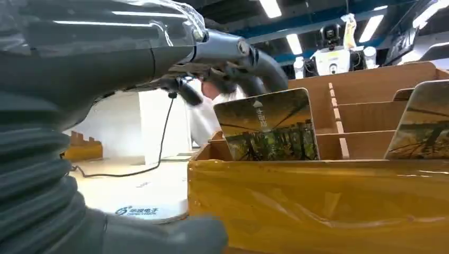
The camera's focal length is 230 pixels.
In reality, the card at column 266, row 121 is 51 millimeters wide.
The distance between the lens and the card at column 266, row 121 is 125 millimeters.
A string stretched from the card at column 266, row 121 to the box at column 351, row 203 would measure 63 millimeters.
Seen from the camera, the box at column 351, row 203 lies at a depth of 120 millimeters.
